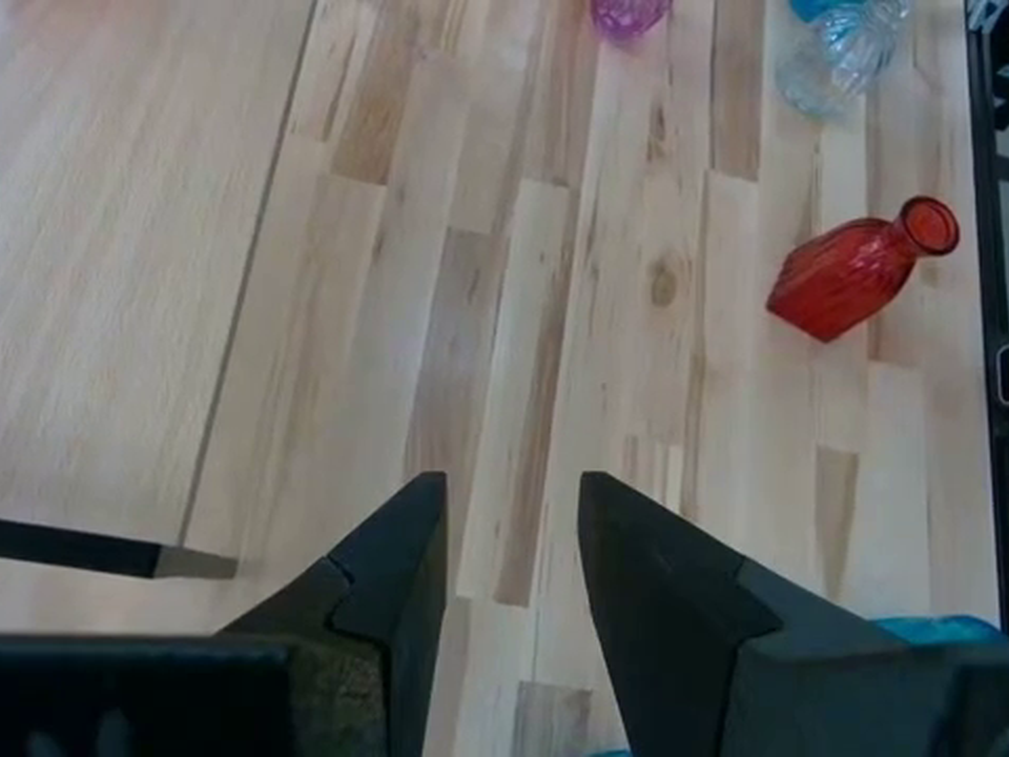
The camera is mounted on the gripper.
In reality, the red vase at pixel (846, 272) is 5.7 centimeters wide.
